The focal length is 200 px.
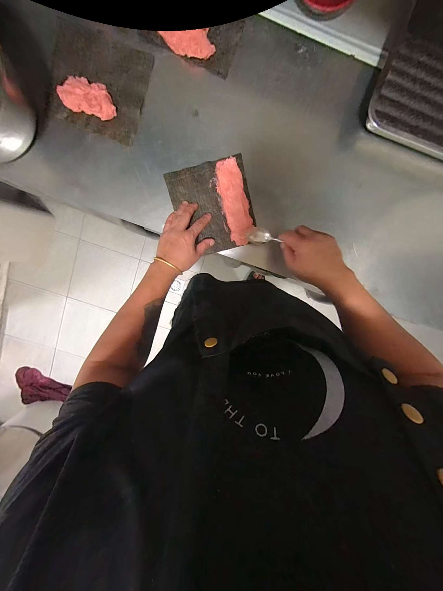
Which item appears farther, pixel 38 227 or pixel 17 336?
pixel 17 336

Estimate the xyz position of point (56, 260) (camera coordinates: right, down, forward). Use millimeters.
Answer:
(-1079, -228, 1294)

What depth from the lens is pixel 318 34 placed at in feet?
1.36

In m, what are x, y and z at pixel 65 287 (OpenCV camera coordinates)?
(-1.030, -0.052, 1.307)

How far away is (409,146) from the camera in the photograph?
427mm

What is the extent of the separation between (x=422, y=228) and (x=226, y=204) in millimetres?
483

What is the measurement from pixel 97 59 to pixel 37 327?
1.53 meters

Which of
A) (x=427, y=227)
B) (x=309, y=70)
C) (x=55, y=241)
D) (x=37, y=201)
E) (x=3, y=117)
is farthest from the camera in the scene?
(x=55, y=241)

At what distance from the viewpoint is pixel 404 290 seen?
0.53 meters

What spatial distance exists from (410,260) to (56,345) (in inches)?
74.77

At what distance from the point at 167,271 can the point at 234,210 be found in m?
0.21

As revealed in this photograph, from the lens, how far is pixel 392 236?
19.53 inches

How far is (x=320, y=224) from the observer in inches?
18.92

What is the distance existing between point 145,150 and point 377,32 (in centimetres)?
55.0

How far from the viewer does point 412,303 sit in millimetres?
529

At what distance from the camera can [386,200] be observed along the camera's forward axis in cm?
47.1

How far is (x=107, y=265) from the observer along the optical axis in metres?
1.28

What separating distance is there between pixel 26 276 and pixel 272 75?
5.454 feet

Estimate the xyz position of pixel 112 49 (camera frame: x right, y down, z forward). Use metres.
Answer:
(-0.228, -0.513, 0.415)

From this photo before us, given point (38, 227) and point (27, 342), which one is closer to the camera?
point (38, 227)

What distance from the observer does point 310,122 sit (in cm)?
42.7

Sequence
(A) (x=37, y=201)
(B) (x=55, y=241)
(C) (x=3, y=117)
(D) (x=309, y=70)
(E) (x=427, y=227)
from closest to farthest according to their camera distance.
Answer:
(C) (x=3, y=117), (D) (x=309, y=70), (E) (x=427, y=227), (A) (x=37, y=201), (B) (x=55, y=241)

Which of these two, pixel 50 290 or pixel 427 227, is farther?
pixel 50 290
